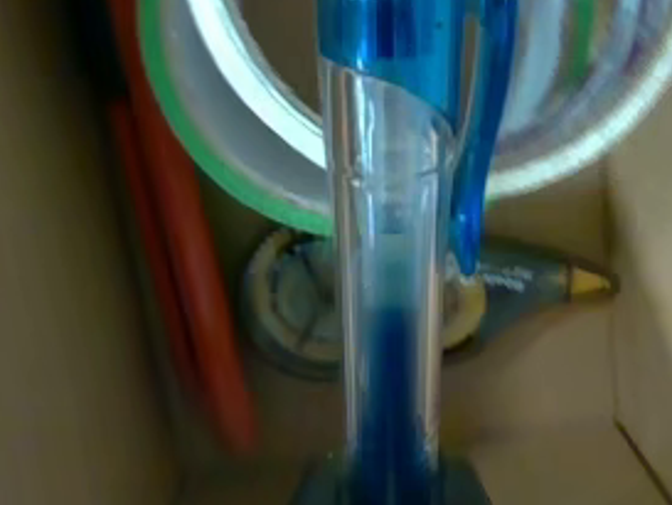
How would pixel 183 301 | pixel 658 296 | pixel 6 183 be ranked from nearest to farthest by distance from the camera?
1. pixel 6 183
2. pixel 658 296
3. pixel 183 301

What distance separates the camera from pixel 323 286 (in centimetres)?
21.1

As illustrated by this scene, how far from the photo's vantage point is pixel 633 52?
0.14 meters

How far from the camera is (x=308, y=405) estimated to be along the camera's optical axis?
0.23 metres

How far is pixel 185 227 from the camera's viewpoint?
200mm

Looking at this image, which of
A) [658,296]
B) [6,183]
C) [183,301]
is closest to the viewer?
[6,183]

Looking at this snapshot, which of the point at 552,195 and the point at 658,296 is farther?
the point at 552,195

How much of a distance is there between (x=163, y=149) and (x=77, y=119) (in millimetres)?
21

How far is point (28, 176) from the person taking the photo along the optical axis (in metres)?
0.16

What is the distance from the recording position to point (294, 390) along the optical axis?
0.764ft

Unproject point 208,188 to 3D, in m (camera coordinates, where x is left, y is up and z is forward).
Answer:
(0.032, 0.017, 0.207)

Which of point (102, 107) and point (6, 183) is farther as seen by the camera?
point (102, 107)

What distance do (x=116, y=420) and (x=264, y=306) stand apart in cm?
4.6

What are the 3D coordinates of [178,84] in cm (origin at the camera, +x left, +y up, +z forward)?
(2.9, 3.2, 15.2)

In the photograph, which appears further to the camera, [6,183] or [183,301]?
[183,301]

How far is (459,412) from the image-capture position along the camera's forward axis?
236mm

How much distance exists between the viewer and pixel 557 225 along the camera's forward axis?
0.720 feet

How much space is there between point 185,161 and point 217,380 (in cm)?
5.8

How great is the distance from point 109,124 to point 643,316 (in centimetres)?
14.3

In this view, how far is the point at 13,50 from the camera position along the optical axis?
0.16 m

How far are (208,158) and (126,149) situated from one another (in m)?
0.05

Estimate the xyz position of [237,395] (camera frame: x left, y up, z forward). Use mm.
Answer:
(25, -37, 216)
